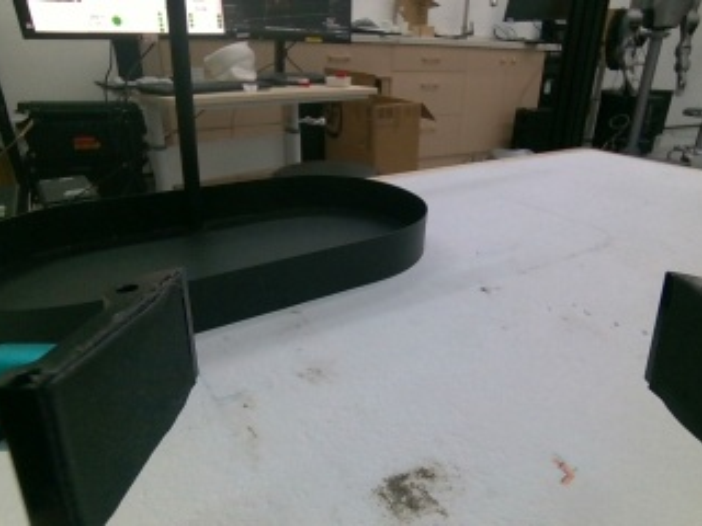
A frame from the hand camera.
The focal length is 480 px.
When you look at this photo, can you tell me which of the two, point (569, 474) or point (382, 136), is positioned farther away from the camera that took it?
point (382, 136)

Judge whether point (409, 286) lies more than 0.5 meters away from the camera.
no

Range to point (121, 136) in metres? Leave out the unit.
2.51

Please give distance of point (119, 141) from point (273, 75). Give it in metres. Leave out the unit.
1.13

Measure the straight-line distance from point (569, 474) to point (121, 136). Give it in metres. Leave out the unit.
2.76

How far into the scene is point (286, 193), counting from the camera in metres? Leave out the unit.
0.41

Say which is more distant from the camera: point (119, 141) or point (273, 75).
point (119, 141)

